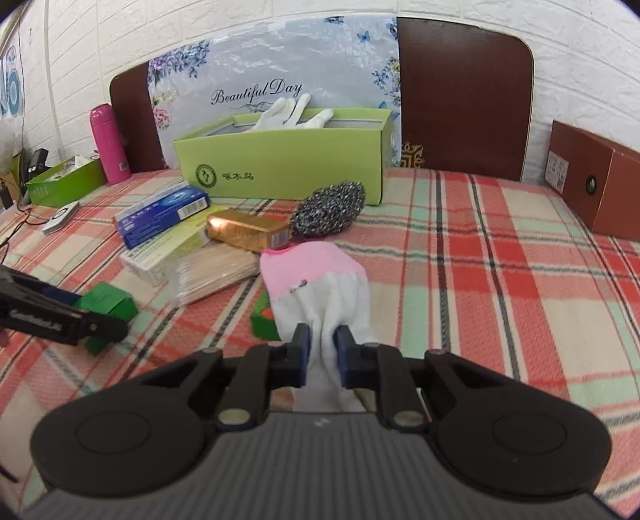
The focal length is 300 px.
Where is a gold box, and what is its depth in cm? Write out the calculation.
Location: (247, 232)
Edge pixels: (243, 249), (251, 215)
Apparent size = √((251 - 243)² + (249 - 215)²) = 35 px
Real size ≈ 3.2 cm
Distance = focal length × real size / apparent size = 300 × 3.2 / 35 = 27.4 cm
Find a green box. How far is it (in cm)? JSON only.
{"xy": [227, 161], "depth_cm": 34.6}
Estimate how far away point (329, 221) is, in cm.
27.6
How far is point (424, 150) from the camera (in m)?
0.42
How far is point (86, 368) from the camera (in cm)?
16.5
